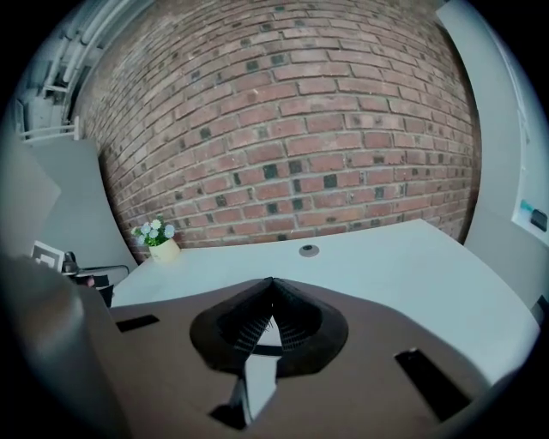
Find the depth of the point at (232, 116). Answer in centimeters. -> About 31.9 centimeters
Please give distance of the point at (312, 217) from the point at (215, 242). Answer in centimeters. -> About 38.7 centimeters
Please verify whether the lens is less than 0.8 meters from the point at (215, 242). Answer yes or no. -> Yes
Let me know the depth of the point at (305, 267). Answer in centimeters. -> About 30.1 centimeters
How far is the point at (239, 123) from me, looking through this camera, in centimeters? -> About 32.7 centimeters
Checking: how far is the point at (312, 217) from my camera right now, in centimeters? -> About 41.7 centimeters
